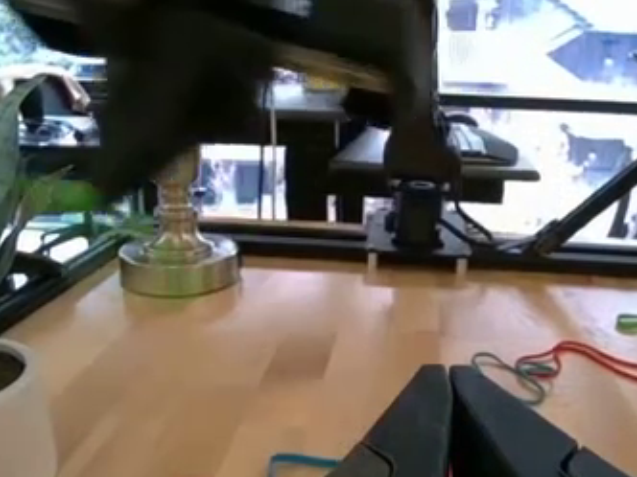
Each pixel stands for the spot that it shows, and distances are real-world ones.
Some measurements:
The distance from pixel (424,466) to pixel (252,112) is 20.8 cm.
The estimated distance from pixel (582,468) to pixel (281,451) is 34.9 cm.
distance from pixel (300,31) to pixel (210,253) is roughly 47.0 cm
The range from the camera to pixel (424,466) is 6.6 cm.
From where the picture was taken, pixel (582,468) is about 6.4 cm away.
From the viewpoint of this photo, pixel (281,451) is 39.1 cm away.
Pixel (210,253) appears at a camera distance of 68.0 cm.
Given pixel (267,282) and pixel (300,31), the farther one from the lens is pixel (267,282).
